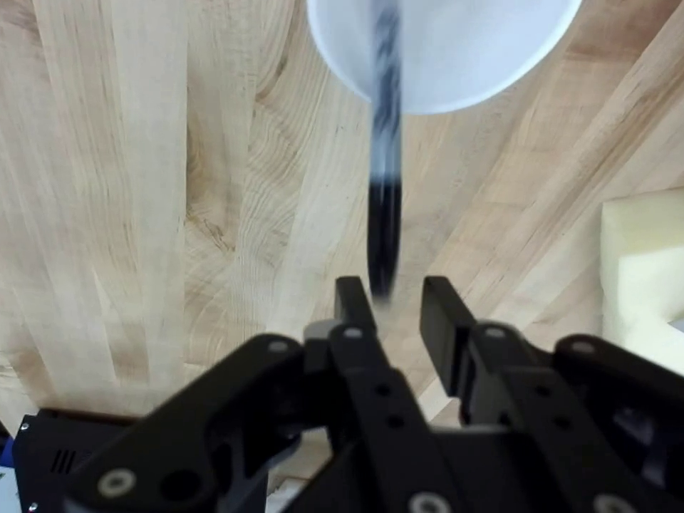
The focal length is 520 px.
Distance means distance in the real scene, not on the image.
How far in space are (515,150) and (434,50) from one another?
0.193 meters

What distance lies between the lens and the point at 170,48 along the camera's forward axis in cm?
30.7

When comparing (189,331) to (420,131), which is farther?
(189,331)

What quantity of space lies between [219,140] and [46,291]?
0.282m

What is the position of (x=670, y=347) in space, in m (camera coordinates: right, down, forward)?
(0.276, 0.077, 0.467)

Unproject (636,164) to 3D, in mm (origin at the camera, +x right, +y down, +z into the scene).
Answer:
(208, -65, 389)

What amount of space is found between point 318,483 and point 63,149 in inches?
14.27

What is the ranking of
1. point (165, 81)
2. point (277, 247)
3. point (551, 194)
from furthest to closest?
point (277, 247) > point (551, 194) > point (165, 81)

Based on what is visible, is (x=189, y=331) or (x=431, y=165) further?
(x=189, y=331)

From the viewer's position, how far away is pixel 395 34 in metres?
0.184

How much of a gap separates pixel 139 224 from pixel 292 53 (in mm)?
207

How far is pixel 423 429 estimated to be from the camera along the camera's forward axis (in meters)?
0.089

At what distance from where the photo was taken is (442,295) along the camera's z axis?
0.155 metres

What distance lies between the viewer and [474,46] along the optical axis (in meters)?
0.204

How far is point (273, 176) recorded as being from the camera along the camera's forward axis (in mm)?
392

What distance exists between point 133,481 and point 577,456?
0.068 metres

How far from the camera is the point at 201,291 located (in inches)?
20.04

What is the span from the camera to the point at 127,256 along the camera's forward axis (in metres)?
0.465

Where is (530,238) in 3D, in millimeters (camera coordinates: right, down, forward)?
(157, -15, 454)

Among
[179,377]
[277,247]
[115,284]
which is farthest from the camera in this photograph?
[179,377]

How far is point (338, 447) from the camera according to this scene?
110mm

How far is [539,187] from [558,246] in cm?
8.0

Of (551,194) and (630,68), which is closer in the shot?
(630,68)
